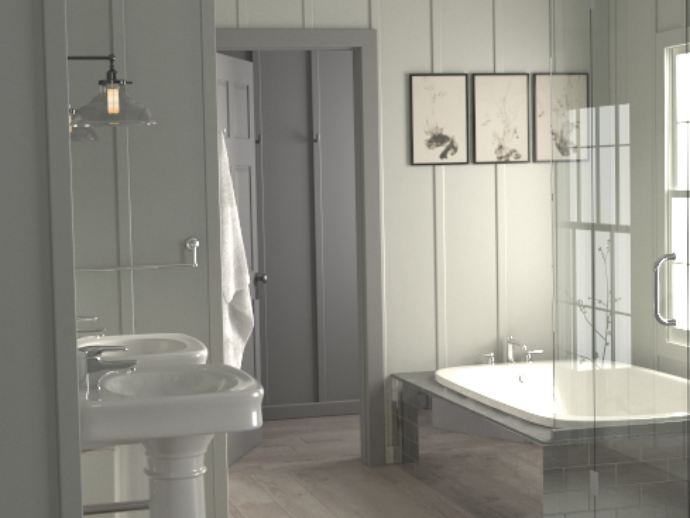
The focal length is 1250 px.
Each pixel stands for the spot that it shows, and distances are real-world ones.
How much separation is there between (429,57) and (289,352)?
2.15 metres

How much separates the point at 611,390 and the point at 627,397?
4.0 inches

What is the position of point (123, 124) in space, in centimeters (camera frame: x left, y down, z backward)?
(60, -36, -335)

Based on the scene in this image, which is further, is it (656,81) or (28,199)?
(656,81)

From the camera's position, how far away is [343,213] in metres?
7.62

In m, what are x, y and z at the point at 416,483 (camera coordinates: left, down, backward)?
(-0.34, 1.07, -6.00)

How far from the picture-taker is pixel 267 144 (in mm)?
7446

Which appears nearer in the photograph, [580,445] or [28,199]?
[28,199]

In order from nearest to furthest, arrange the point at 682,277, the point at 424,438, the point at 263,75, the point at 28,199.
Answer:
the point at 28,199, the point at 682,277, the point at 424,438, the point at 263,75

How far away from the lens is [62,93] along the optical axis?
3.07 metres

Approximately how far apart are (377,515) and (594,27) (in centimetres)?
231

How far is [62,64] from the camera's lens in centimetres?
307

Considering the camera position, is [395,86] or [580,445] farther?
[395,86]

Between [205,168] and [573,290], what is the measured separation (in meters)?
1.52

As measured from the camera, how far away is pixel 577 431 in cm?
461

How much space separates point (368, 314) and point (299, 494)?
1.01 meters

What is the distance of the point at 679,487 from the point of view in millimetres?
3993

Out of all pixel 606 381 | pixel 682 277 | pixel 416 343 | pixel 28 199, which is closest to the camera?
pixel 28 199

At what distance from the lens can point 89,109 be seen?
3149 millimetres

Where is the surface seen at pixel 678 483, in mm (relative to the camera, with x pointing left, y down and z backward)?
(-1040, 703, -3999)

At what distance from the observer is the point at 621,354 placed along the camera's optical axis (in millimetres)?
4294

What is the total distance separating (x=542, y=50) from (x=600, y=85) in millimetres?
2225

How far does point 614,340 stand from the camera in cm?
433
